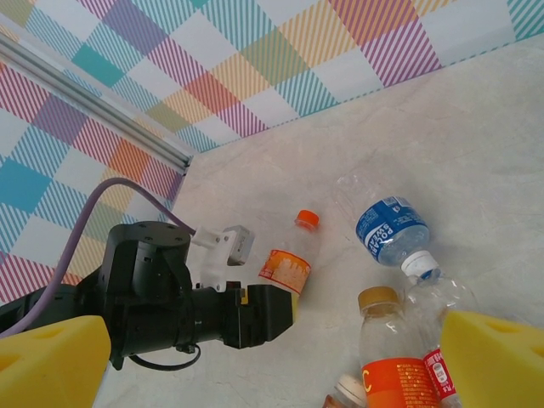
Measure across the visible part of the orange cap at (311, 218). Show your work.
Physical size ≈ 3.0 cm
Endpoints: (299, 214), (319, 221)
Size in the image = sqrt((319 - 299)^2 + (221 - 214)^2) = 21 px
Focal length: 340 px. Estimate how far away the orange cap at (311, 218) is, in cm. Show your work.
Depth = focal length * physical size / size in the image = 340 * 3.0 / 21 = 48.6 cm
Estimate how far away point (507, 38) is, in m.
0.419
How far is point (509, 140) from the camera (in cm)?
35.7
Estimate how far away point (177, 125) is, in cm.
80.8
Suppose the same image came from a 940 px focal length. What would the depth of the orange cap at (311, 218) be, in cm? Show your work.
Depth = focal length * physical size / size in the image = 940 * 3.0 / 21 = 134.3 cm
